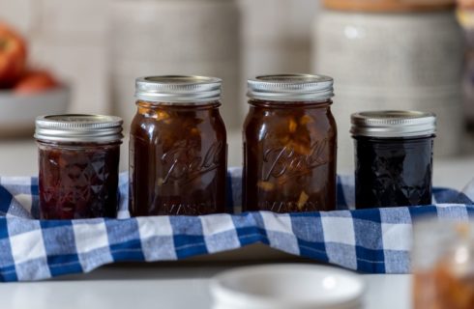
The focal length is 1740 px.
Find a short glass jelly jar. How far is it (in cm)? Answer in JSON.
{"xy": [78, 165], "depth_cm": 148.2}
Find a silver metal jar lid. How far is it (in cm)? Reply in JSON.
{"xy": [393, 124], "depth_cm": 150.7}
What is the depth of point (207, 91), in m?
1.48
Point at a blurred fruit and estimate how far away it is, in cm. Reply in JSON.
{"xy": [35, 82], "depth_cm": 226.6}
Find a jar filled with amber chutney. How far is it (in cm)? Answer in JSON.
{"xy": [177, 147], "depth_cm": 147.8}
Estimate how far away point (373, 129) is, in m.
1.51
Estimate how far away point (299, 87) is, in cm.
148.4
